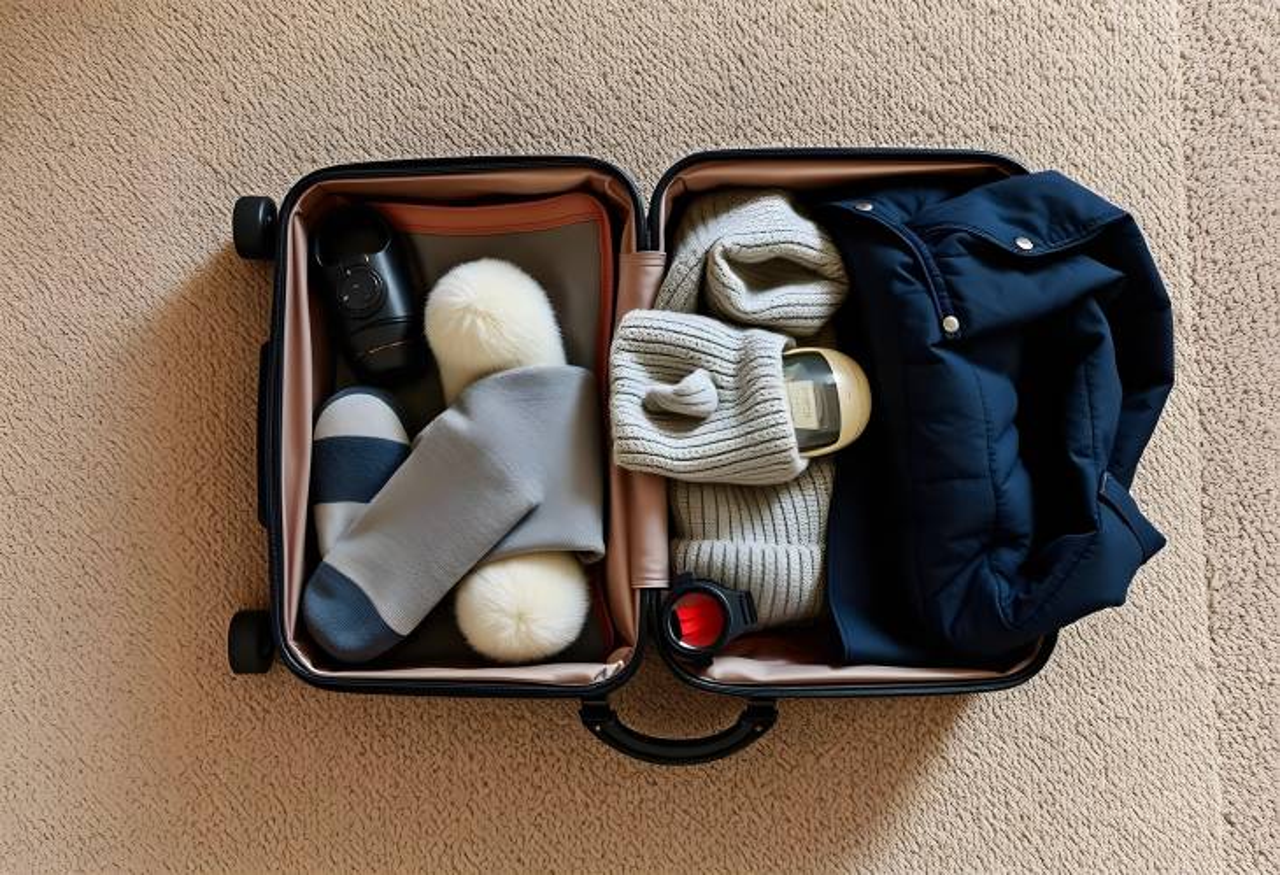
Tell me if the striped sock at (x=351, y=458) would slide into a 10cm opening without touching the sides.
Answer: yes
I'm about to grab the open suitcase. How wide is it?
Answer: Something like 75.1cm.
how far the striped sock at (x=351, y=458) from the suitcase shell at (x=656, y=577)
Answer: The distance is about 27.8cm.
